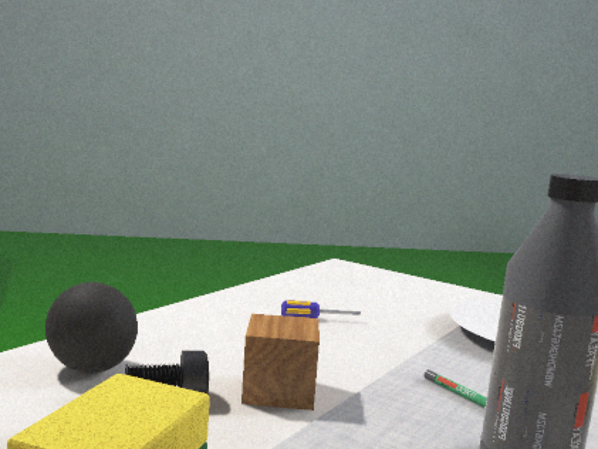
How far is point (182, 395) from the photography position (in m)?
0.46

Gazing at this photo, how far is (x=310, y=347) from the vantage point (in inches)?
21.04

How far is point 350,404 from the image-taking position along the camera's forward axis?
557 mm

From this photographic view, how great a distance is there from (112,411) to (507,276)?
0.853ft

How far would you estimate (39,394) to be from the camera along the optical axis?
1.740ft

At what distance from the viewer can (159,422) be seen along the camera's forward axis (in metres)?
0.42

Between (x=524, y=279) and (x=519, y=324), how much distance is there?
0.03 m

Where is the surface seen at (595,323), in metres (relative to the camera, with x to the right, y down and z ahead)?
(0.177, 0.059, 0.437)

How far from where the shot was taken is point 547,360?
17.29 inches

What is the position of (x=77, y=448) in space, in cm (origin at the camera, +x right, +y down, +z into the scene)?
(-12.1, 12.2, 37.8)

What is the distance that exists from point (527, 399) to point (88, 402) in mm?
272

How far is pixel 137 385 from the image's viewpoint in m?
0.47

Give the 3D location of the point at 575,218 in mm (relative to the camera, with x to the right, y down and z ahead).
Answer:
(165, -3, 440)

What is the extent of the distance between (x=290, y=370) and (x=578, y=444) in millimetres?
202

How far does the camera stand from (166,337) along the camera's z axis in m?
0.68

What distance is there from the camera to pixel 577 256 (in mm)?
433
